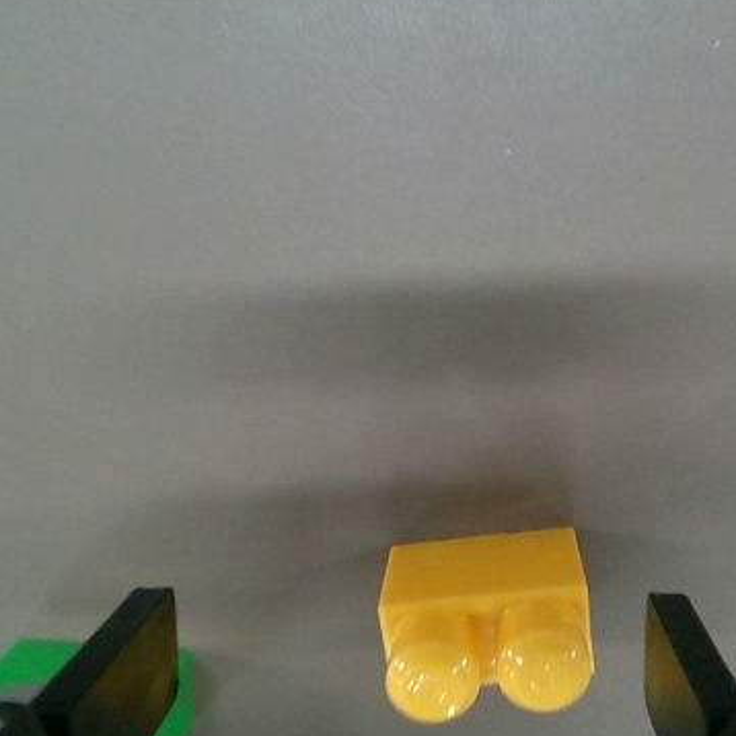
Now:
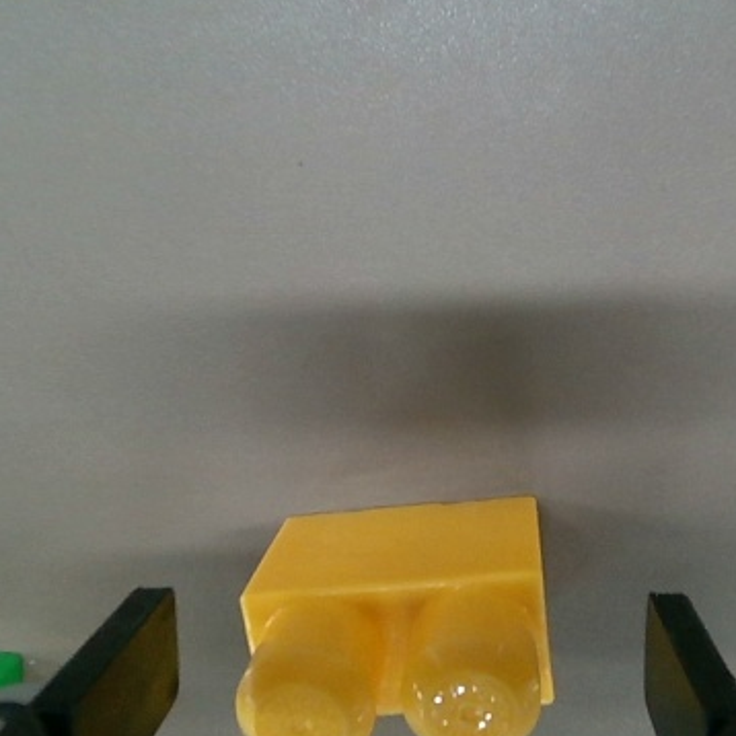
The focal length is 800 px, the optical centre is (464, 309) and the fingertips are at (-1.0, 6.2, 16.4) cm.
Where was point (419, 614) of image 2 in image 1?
[501, 615]
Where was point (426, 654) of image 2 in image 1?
[509, 644]
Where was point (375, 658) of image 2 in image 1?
[474, 647]
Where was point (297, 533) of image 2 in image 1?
[403, 558]
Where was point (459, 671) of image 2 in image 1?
[535, 654]
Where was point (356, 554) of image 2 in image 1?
[450, 573]
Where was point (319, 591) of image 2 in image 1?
[429, 602]
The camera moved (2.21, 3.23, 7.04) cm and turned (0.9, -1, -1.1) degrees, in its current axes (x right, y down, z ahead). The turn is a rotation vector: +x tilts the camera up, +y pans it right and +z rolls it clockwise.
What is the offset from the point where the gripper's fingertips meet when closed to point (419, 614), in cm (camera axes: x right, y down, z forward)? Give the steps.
Same point in image 1: (501, 615)
Lens distortion: small
Without the rotation = (501, 615) rotated by (-0.9, 1, 1.1) degrees = (509, 631)
Parallax in x = 509 - 419 = 90 px
Pixels from centre = 509 - 464 = 45 px
Depth = (focal length * move right - pixels from centre * move ahead) / parallax = (800 * 2.21 - 45 * 7.04) / 90 = (1768 - 316.8) / 90 = 1451.2 / 90 = 16.1 cm
Right of the camera = (x - centre x) * depth / focal length = (419 - 464) * 16.1 / 800 = -0.9 cm
Down from the camera = (y - centre y) * depth / focal length = (614 - 309) * 16.1 / 800 = 6.1 cm
Offset = (right, down, depth) - fingertips = (-0.9, 6.1, 16.1) - (-1.0, 6.2, 16.4) = (0.1, -0.1, -0.3) cm
Is that point where the fingertips would close? yes
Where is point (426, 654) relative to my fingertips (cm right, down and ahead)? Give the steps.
Same point in image 1: (509, 644)
Lens distortion: small
Without the rotation = (509, 644) rotated by (-0.9, 1, 1.1) degrees = (517, 660)
Parallax in x = 517 - 426 = 91 px
Pixels from centre = 517 - 464 = 53 px
Depth = (focal length * move right - pixels from centre * move ahead) / parallax = (800 * 2.21 - 53 * 7.04) / 91 = (1768 - 373.12) / 91 = 1394.88 / 91 = 15.3 cm
Right of the camera = (x - centre x) * depth / focal length = (426 - 464) * 15.3 / 800 = -0.7 cm
Down from the camera = (y - centre y) * depth / focal length = (654 - 309) * 15.3 / 800 = 6.6 cm
Offset = (right, down, depth) - fingertips = (-0.7, 6.6, 15.3) - (-1.0, 6.2, 16.4) = (0.3, 0.4, -1.1) cm
Is that point where the fingertips would close? yes
